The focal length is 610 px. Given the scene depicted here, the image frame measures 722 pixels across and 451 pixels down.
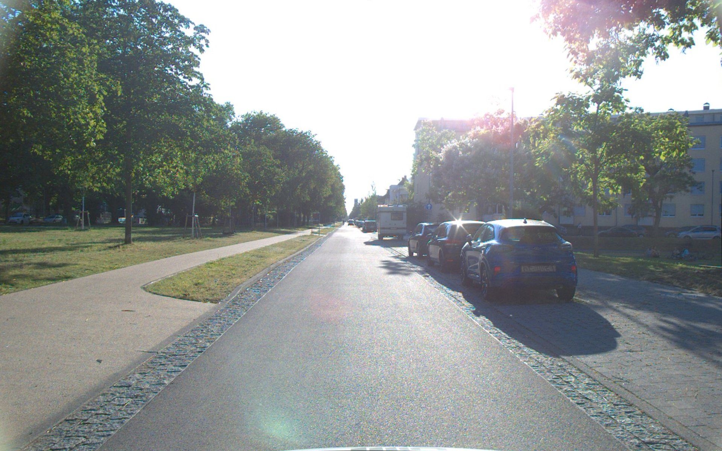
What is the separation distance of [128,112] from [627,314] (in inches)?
676

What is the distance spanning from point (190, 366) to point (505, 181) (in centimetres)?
2446

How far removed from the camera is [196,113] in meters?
22.9

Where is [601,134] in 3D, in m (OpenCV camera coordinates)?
(8.05, -2.85, 20.86)

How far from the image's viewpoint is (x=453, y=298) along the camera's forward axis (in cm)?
1224

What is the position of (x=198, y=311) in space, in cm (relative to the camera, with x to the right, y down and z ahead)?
(-282, 143, 1018)

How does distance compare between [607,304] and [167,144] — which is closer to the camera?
[607,304]

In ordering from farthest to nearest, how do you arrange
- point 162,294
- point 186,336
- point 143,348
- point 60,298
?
point 162,294
point 60,298
point 186,336
point 143,348

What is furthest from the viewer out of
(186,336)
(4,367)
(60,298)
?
(60,298)

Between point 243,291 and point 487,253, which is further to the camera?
point 243,291

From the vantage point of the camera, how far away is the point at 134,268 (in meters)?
15.9

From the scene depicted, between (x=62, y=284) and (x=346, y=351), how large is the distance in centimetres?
761

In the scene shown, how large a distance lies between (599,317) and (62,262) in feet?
43.5

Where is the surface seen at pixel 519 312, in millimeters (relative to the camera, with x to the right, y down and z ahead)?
(2638, 1487, 10472)

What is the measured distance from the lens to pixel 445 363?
6.73 metres

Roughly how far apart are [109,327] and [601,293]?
30.4 ft

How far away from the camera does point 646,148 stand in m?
21.1

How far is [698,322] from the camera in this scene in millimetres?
9055

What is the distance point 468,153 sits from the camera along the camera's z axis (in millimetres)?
32259

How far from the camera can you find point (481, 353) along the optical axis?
725cm

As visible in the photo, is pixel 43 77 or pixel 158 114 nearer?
pixel 43 77

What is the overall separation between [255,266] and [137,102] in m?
6.73

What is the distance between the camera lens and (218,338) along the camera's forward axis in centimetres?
804
